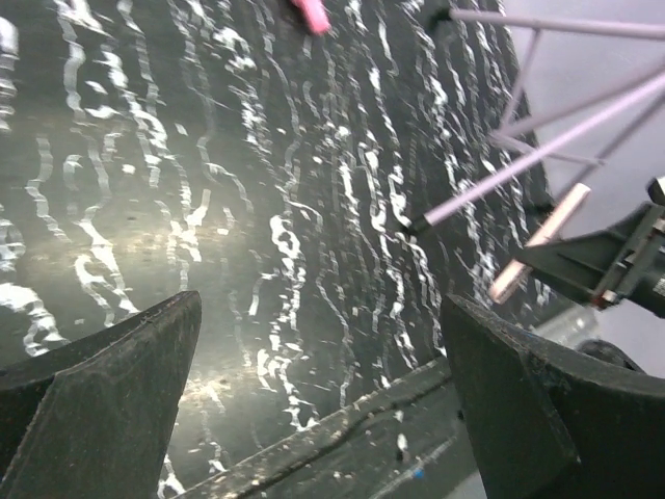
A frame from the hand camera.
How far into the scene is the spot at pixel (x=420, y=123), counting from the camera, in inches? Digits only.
21.4
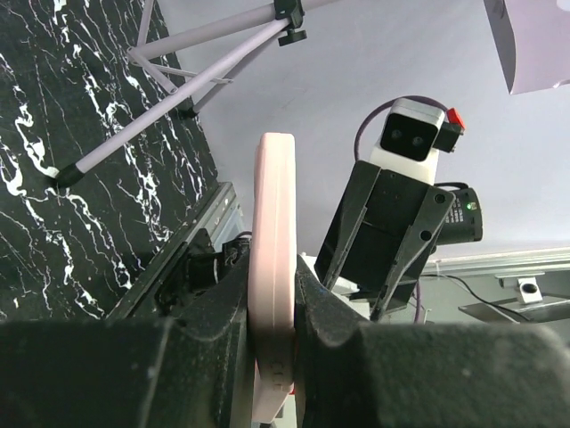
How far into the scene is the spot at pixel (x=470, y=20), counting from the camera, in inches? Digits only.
22.2
